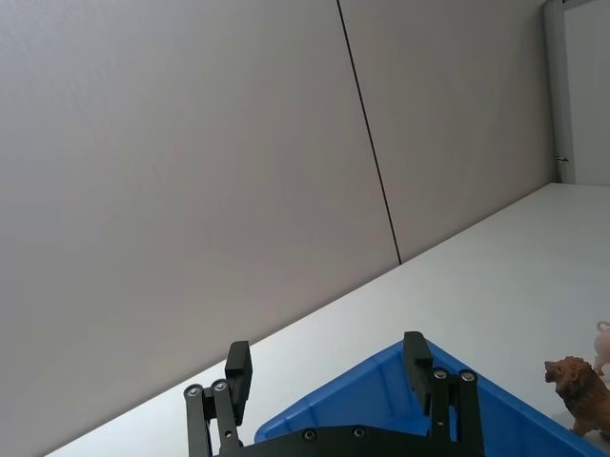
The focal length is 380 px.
The point at (323,438) is at a depth of 11.9 cm.
The point at (352,99) appears at a camera distance of 56.0 cm.
The camera is separated from the point at (344,282) by 59.8 cm.
The estimated depth of the point at (188,104) from the camera is 45.8 cm.
The range from the camera to the point at (230,334) is 51.7 cm.
The point at (445,219) appears at a camera distance of 68.2 cm.
Along the camera's viewing axis, the point at (79,247) is 41.9 cm out.
